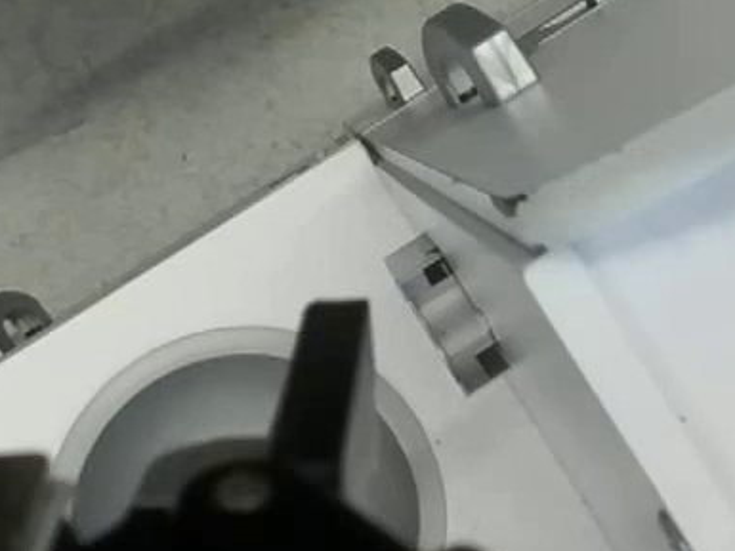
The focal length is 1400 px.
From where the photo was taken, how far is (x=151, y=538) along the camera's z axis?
0.119m

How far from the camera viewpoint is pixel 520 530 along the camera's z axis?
1.979ft

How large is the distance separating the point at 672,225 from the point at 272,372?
41.4cm

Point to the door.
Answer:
[661,82]

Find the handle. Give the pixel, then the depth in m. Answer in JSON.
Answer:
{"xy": [476, 54], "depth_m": 0.367}

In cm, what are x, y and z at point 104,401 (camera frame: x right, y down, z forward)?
(-10.8, 5.2, 59.9)

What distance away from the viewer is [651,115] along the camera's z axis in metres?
0.188

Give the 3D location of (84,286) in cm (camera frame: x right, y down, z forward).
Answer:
(-20.6, 0.7, 106.4)

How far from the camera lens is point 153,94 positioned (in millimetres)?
1049

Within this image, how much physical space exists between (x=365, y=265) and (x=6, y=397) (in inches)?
6.18

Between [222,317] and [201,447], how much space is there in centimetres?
5.7

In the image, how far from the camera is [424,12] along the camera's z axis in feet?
3.431

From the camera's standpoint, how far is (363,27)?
1047 millimetres

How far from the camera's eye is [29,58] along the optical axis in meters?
1.044

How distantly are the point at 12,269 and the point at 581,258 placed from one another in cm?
91.1

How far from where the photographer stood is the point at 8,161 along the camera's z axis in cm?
105.2
